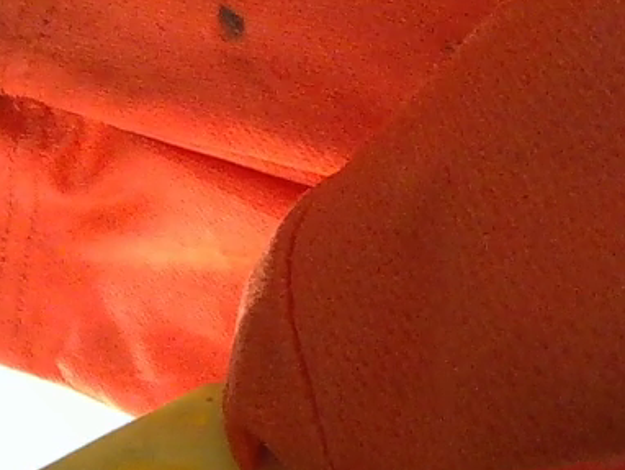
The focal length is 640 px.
**How far back from the lens is pixel 478,46?
[A] 2.9 in
[B] 1.4 in**
A

**What depth would a depth sensor at the camera report for pixel 300,84?
[A] 5.5 in
[B] 2.6 in
[C] 1.3 in
[D] 0.6 in**
A

**Camera-to-pixel 427,143 range?
[A] 6.7 in
[B] 2.9 in
[C] 4.4 in**
B

**What distance separates pixel 10,54 from the camera?
[A] 1.8 in
[B] 3.8 in
[C] 5.5 in
[D] 2.6 in**
C

